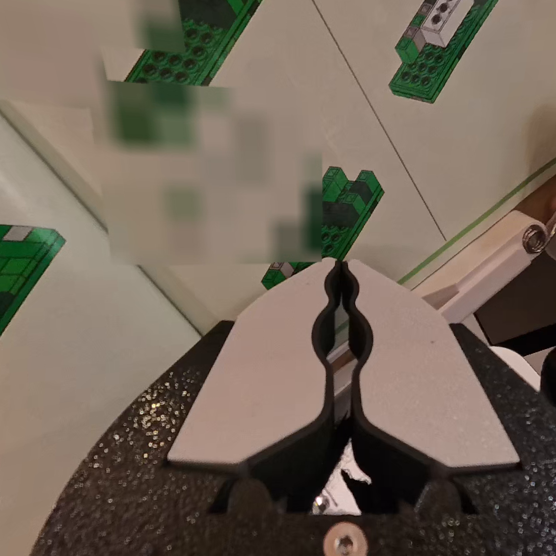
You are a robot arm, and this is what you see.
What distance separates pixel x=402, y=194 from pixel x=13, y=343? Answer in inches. roughly 5.3 in
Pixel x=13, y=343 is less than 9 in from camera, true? yes
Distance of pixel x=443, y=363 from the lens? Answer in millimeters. roughly 78 mm
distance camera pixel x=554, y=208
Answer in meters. roughly 0.145 m
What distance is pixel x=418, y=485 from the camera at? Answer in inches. roughly 2.5 in
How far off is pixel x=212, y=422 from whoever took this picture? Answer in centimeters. roughly 7.3 cm
